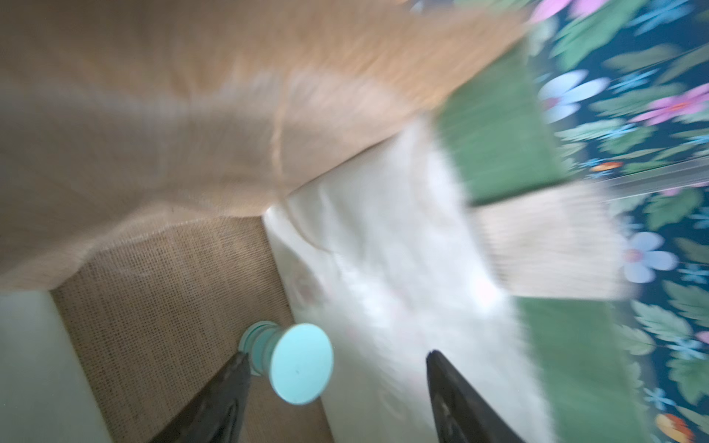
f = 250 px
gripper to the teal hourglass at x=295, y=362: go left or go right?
Left, no doubt.
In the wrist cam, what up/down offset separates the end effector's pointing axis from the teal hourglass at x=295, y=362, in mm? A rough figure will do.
Offset is 57 mm down.
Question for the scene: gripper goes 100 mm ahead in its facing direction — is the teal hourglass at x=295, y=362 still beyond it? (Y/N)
N
